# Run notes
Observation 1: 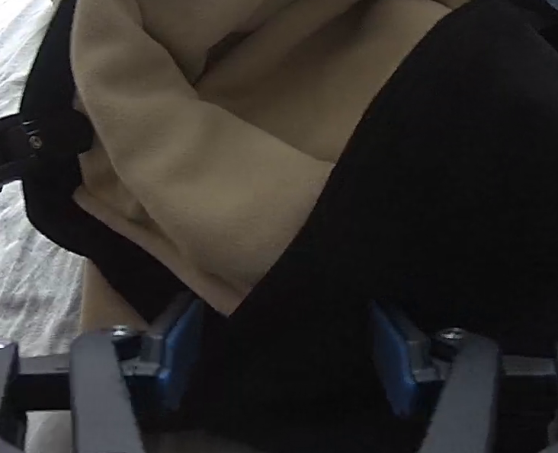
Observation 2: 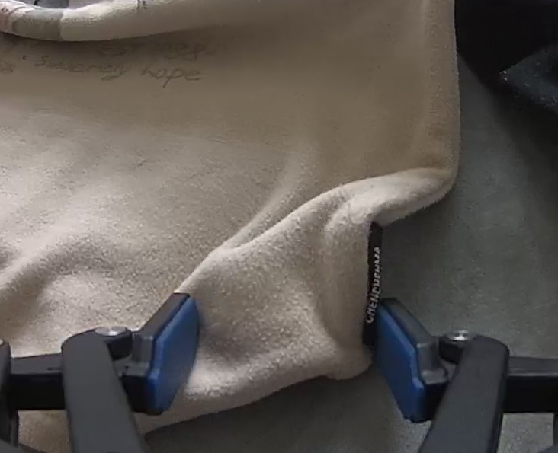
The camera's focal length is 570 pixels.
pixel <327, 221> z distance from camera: 14.4 centimetres
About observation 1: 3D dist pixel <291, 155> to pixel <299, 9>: 7.8 centimetres
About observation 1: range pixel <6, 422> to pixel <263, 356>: 9.5 centimetres
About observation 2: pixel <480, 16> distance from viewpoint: 20.2 centimetres
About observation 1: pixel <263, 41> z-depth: 21.8 centimetres
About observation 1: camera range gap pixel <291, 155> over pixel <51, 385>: 7.8 centimetres
